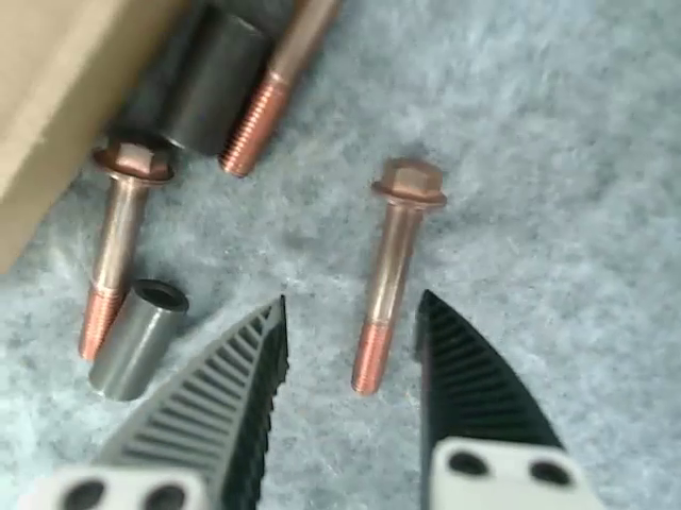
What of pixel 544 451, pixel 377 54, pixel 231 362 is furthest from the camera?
pixel 377 54

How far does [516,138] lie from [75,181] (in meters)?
0.13

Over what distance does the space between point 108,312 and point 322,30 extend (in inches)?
4.05

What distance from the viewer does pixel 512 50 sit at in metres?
0.13

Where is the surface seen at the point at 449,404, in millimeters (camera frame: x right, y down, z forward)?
(21, 28, 89)

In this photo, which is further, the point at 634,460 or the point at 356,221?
the point at 634,460

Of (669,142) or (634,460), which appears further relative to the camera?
(634,460)

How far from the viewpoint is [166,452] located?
80 millimetres

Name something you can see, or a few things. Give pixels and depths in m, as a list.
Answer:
- loose copper-coloured hex-head bolt (391, 267): 0.139 m
- short grey metal sleeve (136, 338): 0.141 m

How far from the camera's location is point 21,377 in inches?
6.35

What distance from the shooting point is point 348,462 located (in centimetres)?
16.8

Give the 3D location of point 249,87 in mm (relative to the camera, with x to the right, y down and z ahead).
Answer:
(-23, -43, 124)

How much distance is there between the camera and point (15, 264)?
0.15 m

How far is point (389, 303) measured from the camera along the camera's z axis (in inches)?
5.63

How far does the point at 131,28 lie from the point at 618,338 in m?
0.16

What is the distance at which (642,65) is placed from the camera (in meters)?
0.13

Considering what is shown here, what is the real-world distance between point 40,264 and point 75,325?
0.02m

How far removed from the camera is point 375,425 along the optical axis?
6.44 inches
